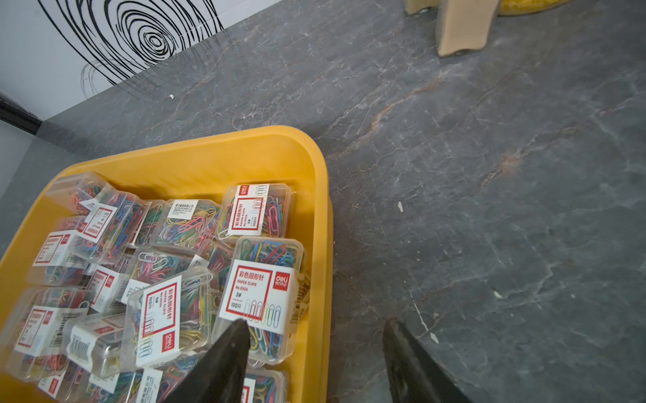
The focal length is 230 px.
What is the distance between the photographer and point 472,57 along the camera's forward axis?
0.712 feet

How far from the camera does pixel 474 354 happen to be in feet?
0.460

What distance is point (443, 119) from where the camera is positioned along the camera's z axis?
8.04 inches

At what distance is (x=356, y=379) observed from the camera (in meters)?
0.156

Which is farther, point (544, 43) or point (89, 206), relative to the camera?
point (89, 206)

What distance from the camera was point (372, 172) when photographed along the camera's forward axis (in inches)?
8.22

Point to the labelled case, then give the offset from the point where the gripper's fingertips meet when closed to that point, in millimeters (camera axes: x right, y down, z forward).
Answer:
[260, 289], offset (-36, 3, 51)

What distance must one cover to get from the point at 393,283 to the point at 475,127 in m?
0.141

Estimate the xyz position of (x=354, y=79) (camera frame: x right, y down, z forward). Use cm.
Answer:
(4.4, -13.0, 25.8)

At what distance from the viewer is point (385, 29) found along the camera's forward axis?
271 millimetres

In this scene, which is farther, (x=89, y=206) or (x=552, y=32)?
(x=89, y=206)

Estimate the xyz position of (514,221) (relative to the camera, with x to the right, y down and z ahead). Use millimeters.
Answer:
(139, 13, 158)

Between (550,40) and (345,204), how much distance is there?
223mm

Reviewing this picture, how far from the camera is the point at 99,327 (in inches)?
7.35

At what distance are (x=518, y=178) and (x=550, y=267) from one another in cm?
6.0

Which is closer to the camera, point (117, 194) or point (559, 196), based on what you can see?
point (559, 196)

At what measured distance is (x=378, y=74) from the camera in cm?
24.9

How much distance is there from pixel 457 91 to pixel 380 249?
156 mm
